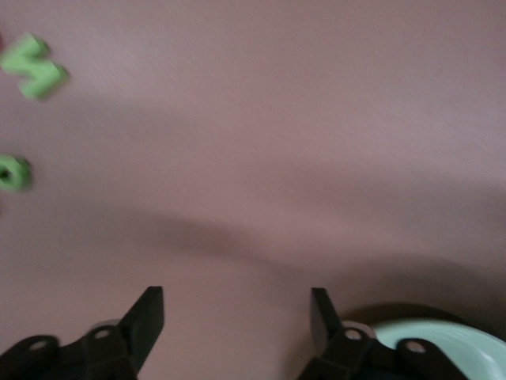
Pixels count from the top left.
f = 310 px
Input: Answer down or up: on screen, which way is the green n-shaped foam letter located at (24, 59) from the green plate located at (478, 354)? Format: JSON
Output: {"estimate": "up"}
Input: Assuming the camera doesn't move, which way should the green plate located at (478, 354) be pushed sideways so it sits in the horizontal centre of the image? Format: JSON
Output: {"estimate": "left"}
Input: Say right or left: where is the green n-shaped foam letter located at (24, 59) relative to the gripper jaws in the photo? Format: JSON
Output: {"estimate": "left"}
